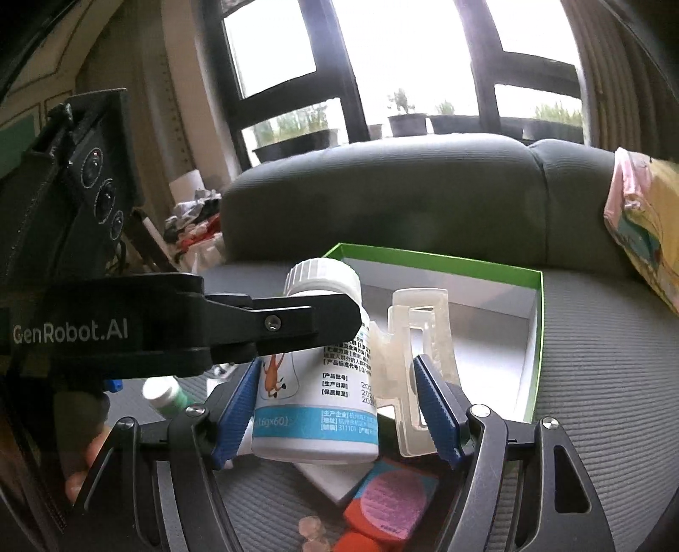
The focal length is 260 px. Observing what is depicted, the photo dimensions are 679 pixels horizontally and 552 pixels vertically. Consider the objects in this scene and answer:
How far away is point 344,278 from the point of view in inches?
5.08

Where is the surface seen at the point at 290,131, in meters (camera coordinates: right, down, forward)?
(-0.245, -0.814, 1.149)

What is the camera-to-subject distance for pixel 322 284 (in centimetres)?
12.4

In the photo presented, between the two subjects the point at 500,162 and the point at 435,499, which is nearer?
the point at 435,499

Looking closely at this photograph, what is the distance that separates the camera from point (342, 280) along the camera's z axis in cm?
12.6

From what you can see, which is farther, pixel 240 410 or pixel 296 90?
pixel 296 90

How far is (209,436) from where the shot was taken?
0.064 meters

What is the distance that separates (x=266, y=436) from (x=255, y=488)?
159mm

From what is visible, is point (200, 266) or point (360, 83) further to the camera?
point (360, 83)

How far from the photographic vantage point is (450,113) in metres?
0.873

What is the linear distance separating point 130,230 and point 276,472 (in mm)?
1379

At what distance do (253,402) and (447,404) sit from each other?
7.3 centimetres

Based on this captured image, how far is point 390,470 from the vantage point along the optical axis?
0.145 m

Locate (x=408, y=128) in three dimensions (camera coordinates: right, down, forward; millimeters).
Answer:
(321, -742, 1005)

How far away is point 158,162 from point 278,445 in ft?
5.178

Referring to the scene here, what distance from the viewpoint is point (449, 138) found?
434mm

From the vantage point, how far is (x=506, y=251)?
15.43 inches
